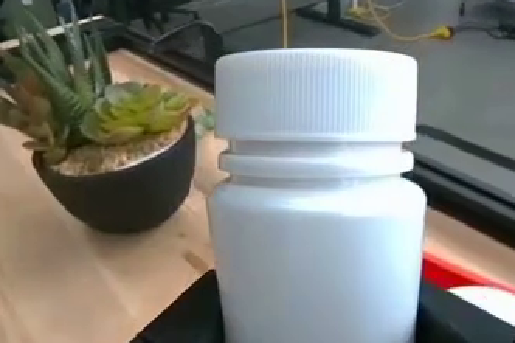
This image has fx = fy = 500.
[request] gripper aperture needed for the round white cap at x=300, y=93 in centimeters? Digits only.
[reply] 1.3
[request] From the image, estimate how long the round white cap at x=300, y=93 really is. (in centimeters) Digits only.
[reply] 3.1
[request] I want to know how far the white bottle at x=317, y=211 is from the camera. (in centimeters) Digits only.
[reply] 7.2
